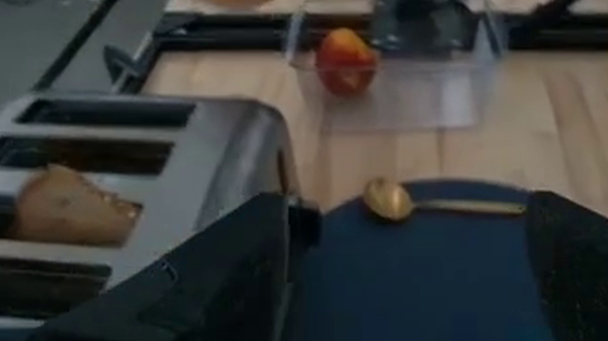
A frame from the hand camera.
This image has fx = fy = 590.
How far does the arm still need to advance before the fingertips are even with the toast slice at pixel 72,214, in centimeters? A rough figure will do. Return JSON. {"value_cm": 23}
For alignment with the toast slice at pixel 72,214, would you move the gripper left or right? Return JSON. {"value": "left"}
